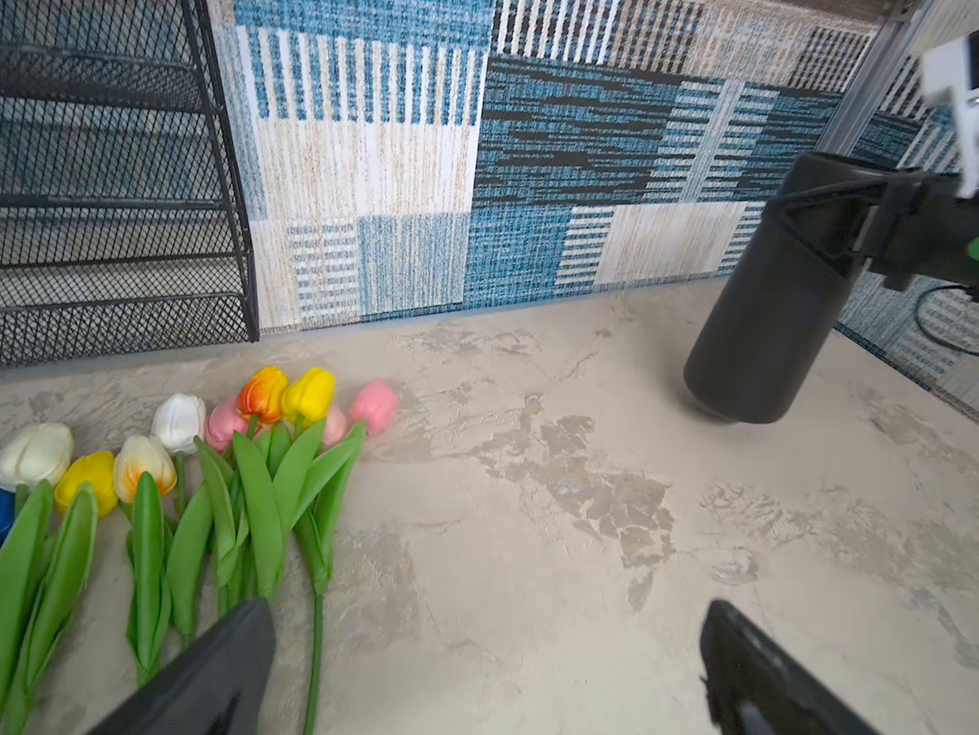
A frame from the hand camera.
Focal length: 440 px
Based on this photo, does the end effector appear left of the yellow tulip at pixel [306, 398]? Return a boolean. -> false
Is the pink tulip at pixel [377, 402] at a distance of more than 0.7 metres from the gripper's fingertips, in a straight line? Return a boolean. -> false
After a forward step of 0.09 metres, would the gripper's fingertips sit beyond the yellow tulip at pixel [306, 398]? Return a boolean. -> false
